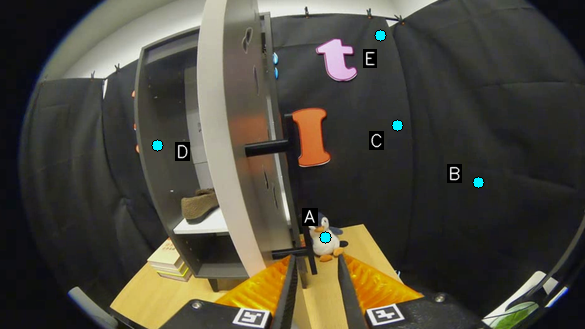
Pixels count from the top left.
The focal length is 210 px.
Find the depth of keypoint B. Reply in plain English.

From the look of it, keypoint B is 59.8 cm from the camera.

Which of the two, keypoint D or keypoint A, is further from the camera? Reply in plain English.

For keypoint D versus keypoint A, the deeper object is keypoint A.

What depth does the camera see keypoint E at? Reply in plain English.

Relative to the camera, keypoint E sits at a depth of 83.1 cm.

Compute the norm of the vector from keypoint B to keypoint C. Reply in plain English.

Straight-line distance, keypoint B to keypoint C: 52.4 cm.

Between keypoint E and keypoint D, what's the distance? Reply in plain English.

The actual distance between keypoint E and keypoint D is close to 118.6 cm.

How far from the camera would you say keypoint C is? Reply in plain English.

The estimated depth of keypoint C from the camera is 93.6 cm.

